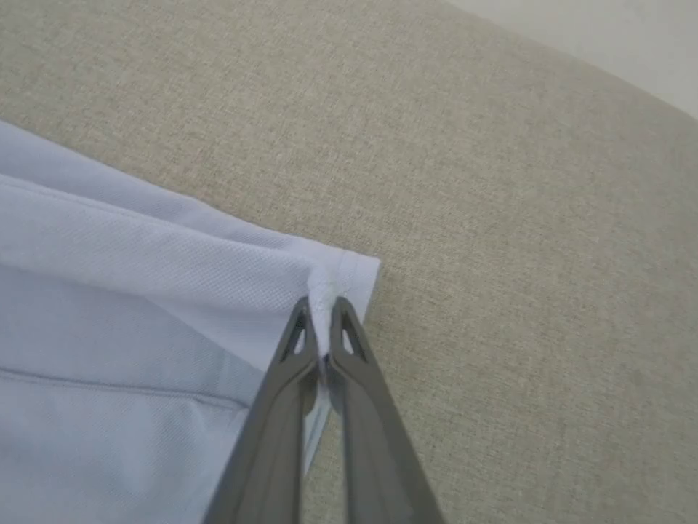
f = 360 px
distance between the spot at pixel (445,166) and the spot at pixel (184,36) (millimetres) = 171
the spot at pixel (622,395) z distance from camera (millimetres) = 190
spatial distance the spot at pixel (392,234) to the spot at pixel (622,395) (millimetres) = 144
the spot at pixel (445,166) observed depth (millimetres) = 209
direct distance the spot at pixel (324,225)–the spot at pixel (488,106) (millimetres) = 144
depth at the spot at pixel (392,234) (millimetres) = 186
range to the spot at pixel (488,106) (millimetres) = 238
